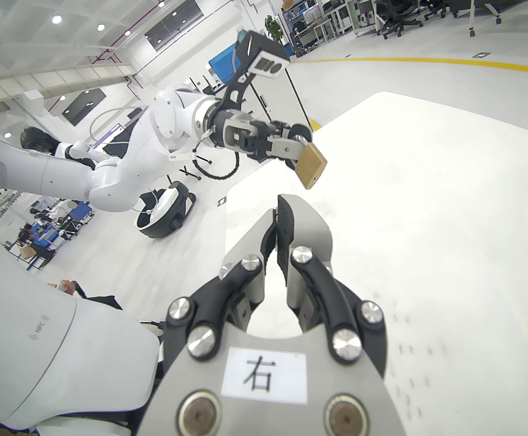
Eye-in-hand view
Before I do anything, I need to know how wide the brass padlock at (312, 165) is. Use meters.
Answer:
0.032 m
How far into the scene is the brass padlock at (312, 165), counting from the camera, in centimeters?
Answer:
22.4 cm
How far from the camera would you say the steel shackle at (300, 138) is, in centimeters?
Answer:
23.9 cm
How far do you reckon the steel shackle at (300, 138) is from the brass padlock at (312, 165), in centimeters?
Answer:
4.1 cm
